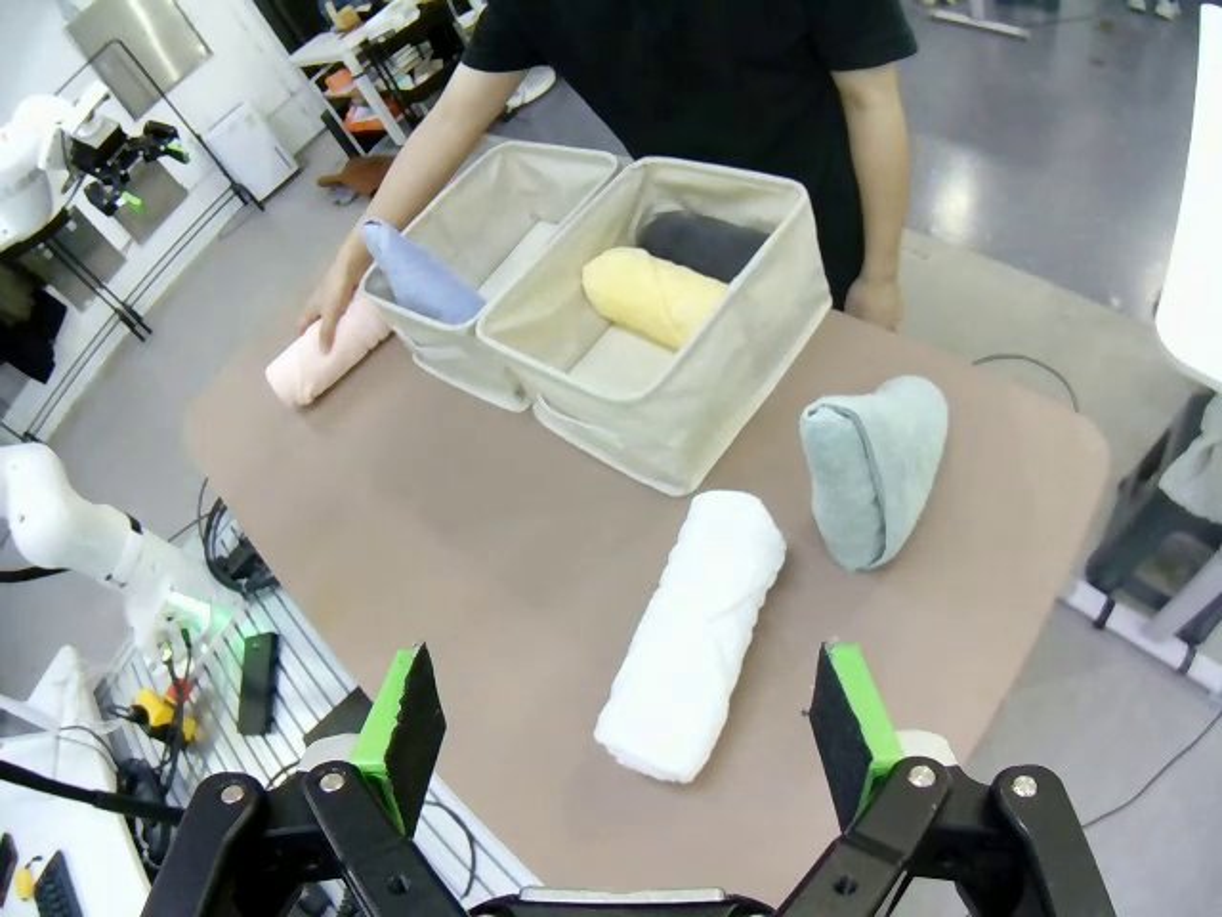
To slide the pink roll @ (302, 371) away from the centre of the photo, which side of it should I push, left or right? Answer: right
In the camera image, which way does the gripper travel when it goes straight from the pink roll @ (302, 371) over to the white roll @ (663, 715): right or left? Answer: right
A robot reported the white roll @ (663, 715) as the more distant object compared with the yellow roll @ (638, 291). Was that report accurate? Answer: no
First claim: the pink roll @ (302, 371) is nearer the camera than the white roll @ (663, 715). Second claim: the white roll @ (663, 715) is nearer the camera than the pink roll @ (302, 371). Which is true, the first claim or the second claim? Answer: the second claim
